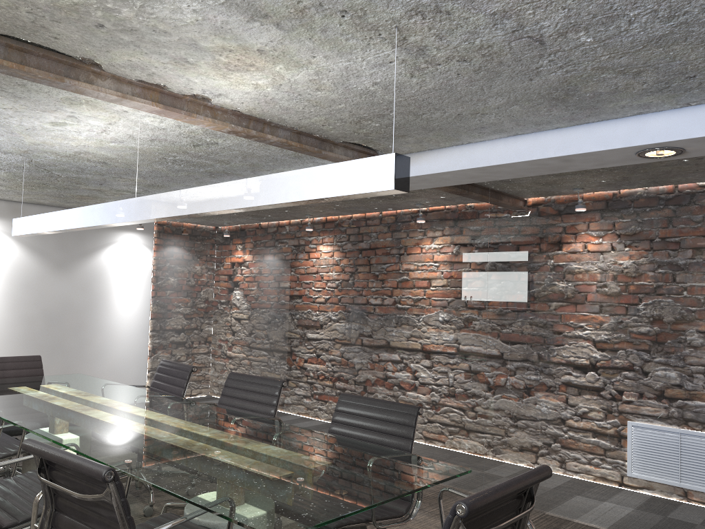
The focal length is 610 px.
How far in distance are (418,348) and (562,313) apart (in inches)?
44.6

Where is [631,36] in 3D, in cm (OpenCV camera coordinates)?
(89, -72, 194)

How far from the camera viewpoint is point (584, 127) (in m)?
2.88

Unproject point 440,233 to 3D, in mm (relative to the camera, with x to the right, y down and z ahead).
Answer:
(643, -224, 4471)

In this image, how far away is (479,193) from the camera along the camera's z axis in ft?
14.0

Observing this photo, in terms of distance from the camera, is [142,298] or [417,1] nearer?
[417,1]

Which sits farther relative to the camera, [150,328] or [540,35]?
[150,328]

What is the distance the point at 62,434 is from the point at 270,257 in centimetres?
339

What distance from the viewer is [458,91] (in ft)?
8.18

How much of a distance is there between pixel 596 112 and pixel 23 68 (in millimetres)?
2314

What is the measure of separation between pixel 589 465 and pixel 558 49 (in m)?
2.61

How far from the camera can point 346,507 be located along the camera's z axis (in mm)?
1714

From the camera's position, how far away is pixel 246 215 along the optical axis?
19.8ft

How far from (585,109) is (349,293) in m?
2.76

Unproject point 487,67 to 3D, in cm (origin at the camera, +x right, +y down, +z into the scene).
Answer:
(49, -72, 222)

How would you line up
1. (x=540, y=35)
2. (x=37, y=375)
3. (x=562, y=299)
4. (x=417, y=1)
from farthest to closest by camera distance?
(x=37, y=375) > (x=562, y=299) > (x=540, y=35) > (x=417, y=1)

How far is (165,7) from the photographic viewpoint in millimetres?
1833

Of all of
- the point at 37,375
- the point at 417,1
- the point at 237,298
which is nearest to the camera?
the point at 417,1

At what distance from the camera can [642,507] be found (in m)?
3.44

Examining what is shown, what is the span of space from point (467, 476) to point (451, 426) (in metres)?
0.34

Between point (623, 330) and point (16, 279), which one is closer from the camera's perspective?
point (623, 330)

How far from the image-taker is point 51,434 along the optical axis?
247cm

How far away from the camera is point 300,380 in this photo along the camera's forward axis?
17.6ft
